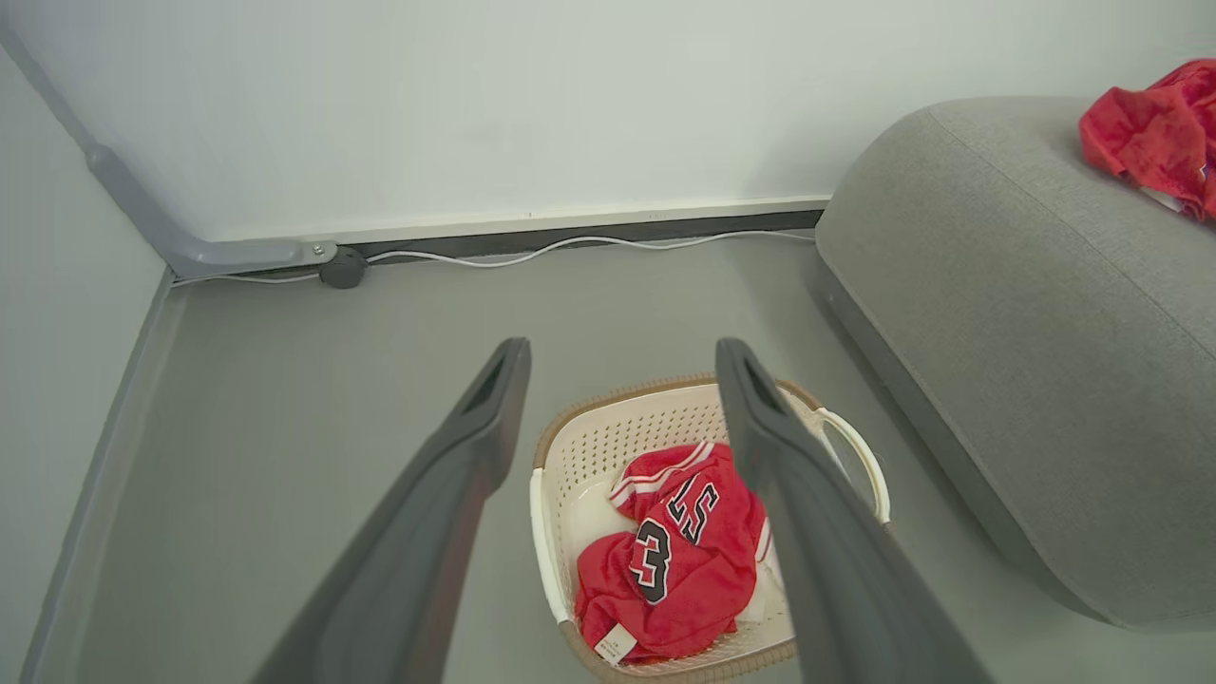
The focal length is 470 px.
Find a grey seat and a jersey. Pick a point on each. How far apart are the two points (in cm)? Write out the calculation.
Grey seat: at (1023, 281), depth ≈ 38.1 cm
Jersey: at (665, 573), depth ≈ 40.1 cm
Offset across the image ≈ 39.1 cm
Depth offset = 40.1 - 38.1 = 2.0 cm
Distance = √(offset across the image² + depth offset²) = √(39.1² + 2.0²) = 39.2 cm
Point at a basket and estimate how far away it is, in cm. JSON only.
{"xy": [652, 416], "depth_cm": 43.7}
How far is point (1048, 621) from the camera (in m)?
0.436
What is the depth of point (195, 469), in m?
0.441
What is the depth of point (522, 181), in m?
0.599
